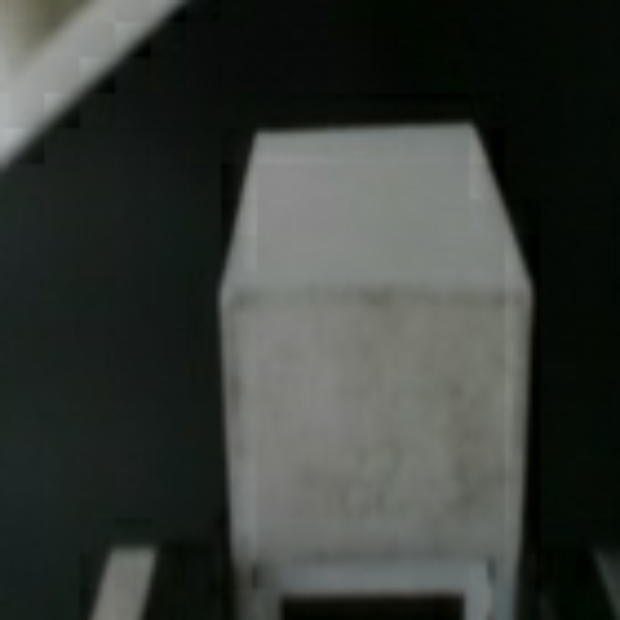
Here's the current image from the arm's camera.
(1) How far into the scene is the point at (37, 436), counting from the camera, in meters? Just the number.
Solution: 0.162
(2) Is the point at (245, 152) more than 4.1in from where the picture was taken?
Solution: yes
